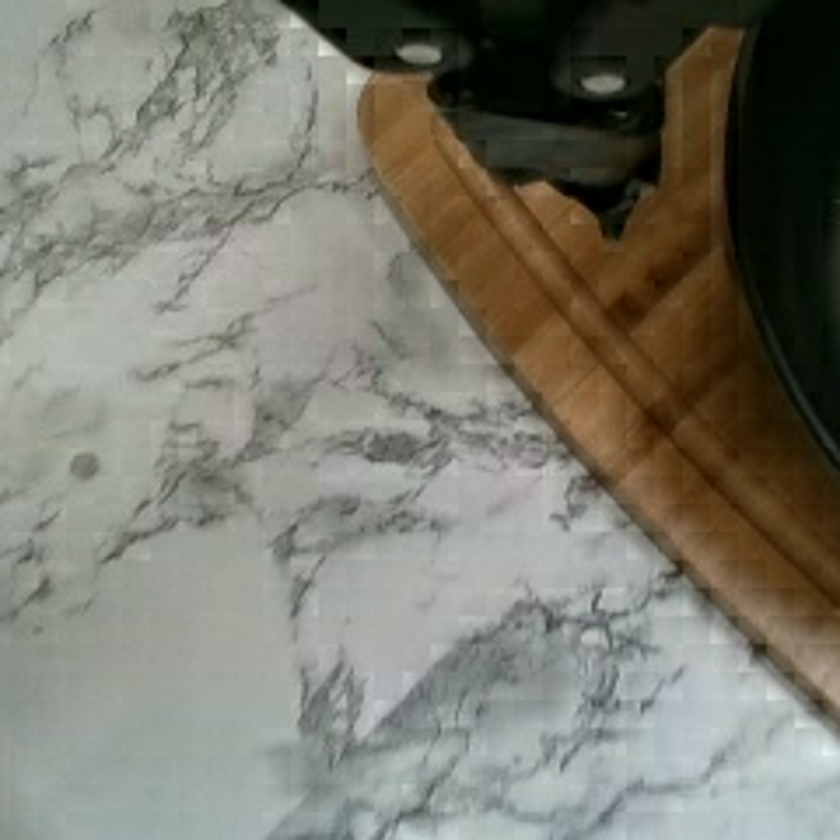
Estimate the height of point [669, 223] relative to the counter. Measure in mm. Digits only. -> 18
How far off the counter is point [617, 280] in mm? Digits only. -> 18
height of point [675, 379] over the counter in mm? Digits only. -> 18
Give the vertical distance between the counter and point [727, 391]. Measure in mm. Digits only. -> 17
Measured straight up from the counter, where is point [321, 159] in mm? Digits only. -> 0
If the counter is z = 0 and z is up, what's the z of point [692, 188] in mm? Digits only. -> 18
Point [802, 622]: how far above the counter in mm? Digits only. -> 17
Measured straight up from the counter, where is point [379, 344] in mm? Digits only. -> 0
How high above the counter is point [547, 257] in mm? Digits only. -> 18
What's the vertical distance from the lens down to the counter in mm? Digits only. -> 248
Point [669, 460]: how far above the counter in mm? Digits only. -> 18
